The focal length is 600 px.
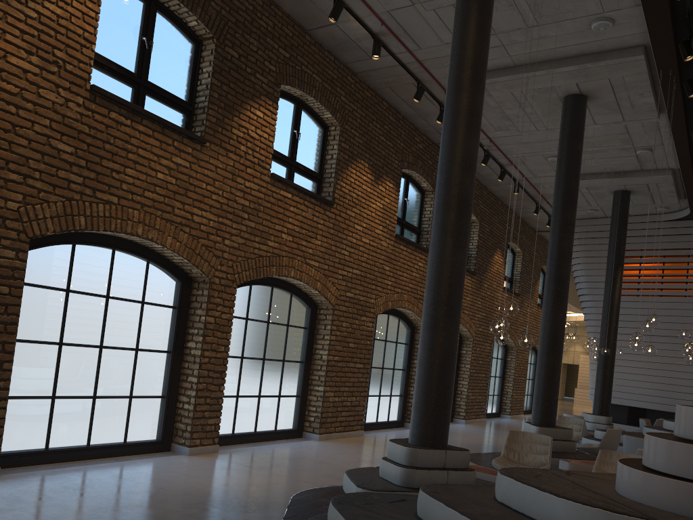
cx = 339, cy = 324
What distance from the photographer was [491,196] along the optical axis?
15.8 metres

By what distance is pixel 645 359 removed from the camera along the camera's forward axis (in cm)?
1621

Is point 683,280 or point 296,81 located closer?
point 296,81

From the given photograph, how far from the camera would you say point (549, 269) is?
9495mm

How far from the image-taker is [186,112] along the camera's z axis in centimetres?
737

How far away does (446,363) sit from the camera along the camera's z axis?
5.63 meters

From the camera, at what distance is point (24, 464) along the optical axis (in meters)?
6.01

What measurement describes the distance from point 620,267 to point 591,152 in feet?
10.0

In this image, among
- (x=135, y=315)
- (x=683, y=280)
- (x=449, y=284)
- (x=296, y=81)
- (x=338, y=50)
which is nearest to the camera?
(x=449, y=284)

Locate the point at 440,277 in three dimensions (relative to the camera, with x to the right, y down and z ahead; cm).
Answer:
(96, -45, 567)

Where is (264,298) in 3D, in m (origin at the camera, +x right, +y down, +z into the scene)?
(-1.13, -0.39, 9.02)

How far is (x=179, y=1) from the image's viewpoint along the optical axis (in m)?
6.84

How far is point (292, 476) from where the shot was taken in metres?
6.95

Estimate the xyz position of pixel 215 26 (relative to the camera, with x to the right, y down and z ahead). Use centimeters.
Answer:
(-152, -366, 731)

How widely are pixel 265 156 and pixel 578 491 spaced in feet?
21.1

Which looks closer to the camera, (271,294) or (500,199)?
(271,294)

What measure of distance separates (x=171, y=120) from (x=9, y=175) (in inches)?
92.5

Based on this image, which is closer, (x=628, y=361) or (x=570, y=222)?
(x=570, y=222)

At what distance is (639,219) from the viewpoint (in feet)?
53.7

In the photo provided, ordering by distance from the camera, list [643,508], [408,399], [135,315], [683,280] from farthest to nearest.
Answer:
[683,280] → [408,399] → [135,315] → [643,508]

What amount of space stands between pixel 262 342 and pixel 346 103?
418 cm

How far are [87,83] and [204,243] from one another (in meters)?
2.18

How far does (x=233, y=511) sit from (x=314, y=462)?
9.10 feet
